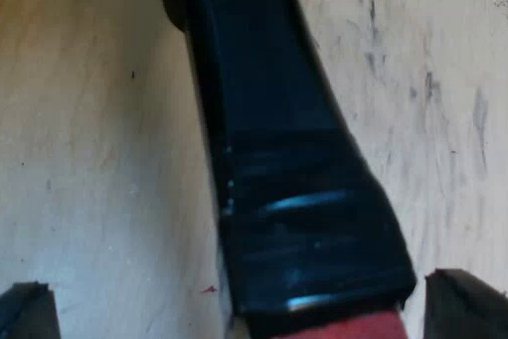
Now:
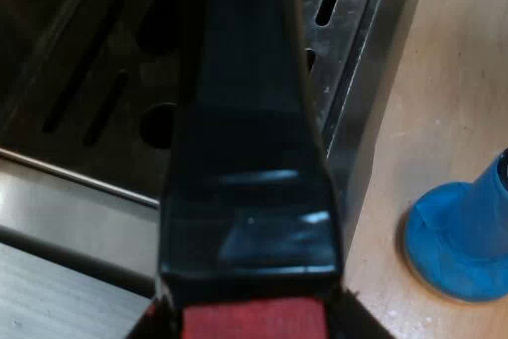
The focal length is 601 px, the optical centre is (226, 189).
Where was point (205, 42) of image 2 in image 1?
moved
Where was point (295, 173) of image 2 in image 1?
moved
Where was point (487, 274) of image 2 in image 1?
out of view
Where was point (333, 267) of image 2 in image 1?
on the gripper
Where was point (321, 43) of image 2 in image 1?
out of view
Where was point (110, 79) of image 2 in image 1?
out of view
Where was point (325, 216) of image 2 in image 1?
moved
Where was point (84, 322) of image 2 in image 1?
out of view
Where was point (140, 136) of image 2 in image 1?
out of view
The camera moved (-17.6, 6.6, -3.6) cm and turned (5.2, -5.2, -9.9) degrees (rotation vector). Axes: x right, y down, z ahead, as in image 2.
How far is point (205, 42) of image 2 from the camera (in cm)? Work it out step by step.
Match in image 1: it moved, so can't triangulate
Depth ≈ 10.2 cm
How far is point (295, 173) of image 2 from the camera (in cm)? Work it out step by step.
Match in image 1: it moved, so can't triangulate
Depth ≈ 8.9 cm
